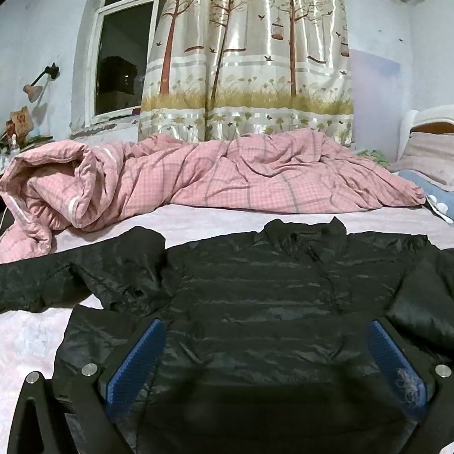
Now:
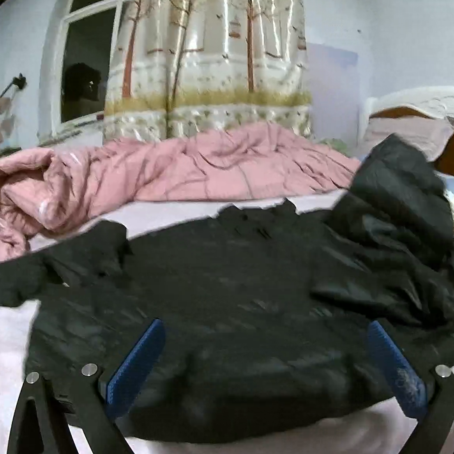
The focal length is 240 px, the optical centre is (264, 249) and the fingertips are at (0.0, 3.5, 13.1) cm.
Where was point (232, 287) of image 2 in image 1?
[277, 311]
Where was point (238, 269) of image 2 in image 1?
[286, 294]
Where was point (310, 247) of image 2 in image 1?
[362, 275]
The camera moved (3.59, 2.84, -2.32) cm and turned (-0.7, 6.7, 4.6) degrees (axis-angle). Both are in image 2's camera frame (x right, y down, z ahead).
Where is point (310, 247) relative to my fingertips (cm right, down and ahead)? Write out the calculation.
In image 1: (362, 275)
Lens distortion: too large to triangulate
Depth ≈ 36.5 cm
Right of the camera = (x − centre x) × depth / focal length = (310 − 264) × 36.5 / 240 = 7.0 cm
Down from the camera = (y − centre y) × depth / focal length = (247 − 249) × 36.5 / 240 = -0.3 cm
From the fingertips = (right, down, depth) − fingertips = (7.0, -0.3, 36.5) − (0.0, 3.5, 13.1) = (7.0, -3.8, 23.4) cm
Between the fingers? no
